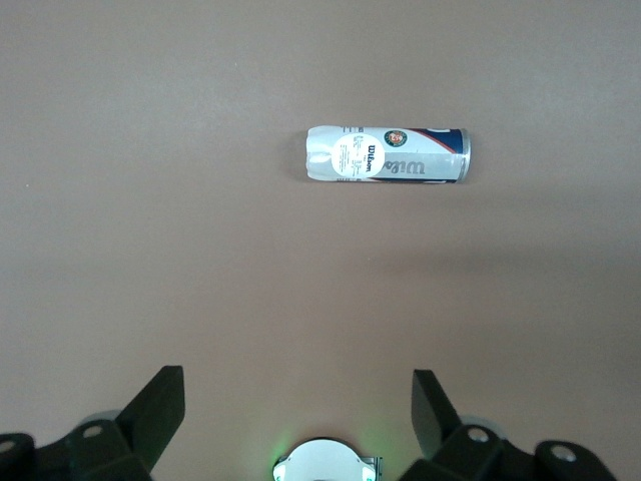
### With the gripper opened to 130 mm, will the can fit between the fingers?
Yes

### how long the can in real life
214 mm

